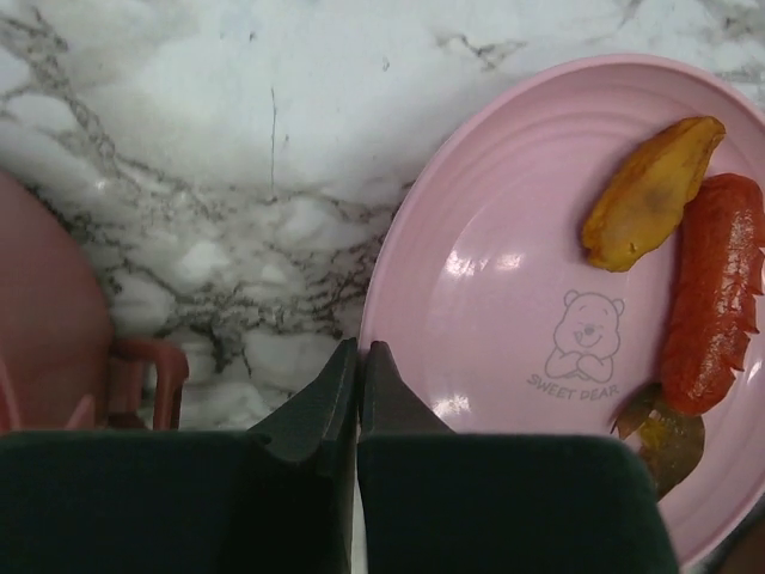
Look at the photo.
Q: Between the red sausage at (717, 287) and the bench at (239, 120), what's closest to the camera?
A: bench
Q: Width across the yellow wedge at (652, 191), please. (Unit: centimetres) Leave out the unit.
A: 2.9
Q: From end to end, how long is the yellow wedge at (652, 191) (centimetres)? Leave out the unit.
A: 6.3
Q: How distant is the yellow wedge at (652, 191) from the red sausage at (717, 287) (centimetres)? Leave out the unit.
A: 4.7
